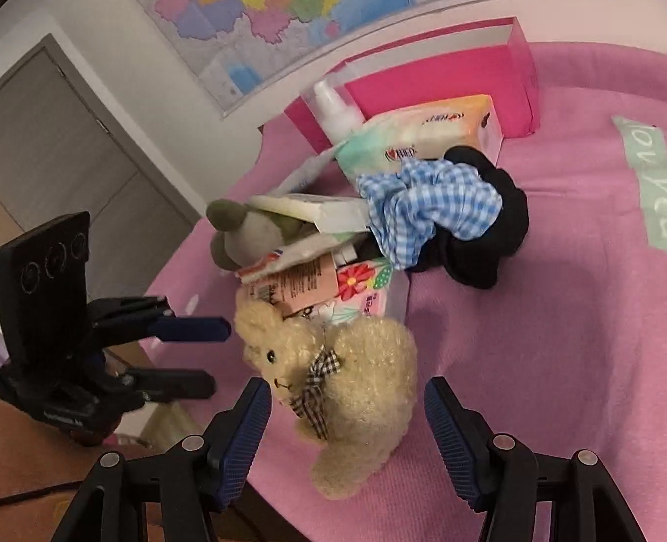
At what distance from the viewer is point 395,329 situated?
11.9 centimetres

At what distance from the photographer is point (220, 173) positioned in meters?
1.121

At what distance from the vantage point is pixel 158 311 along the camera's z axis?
0.669ft

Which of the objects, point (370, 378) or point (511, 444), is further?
point (370, 378)

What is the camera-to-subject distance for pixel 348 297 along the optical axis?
0.538 feet

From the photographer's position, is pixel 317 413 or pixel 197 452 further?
pixel 317 413

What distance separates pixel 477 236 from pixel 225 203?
0.590 ft

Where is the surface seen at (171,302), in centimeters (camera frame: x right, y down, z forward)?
(-23.3, 4.0, 39.4)

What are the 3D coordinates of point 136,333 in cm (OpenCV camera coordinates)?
(-14.3, 4.1, 18.5)

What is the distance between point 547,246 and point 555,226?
0.062ft

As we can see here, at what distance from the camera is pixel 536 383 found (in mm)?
104

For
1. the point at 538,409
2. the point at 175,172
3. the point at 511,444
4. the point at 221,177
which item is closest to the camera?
the point at 511,444

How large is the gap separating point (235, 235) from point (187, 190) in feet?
4.689

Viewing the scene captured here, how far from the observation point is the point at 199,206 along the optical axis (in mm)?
1482

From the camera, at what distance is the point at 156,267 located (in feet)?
4.434

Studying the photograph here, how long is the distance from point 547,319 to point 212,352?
256 mm

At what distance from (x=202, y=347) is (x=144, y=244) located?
1328mm

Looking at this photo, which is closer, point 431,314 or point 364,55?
point 431,314

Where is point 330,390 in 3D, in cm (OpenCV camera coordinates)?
(-0.2, 4.9, 11.8)

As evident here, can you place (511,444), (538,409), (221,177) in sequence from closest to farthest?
(511,444)
(538,409)
(221,177)

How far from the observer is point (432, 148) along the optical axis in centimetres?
20.1

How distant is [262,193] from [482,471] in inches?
18.15

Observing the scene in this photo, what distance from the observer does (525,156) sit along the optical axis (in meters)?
0.204
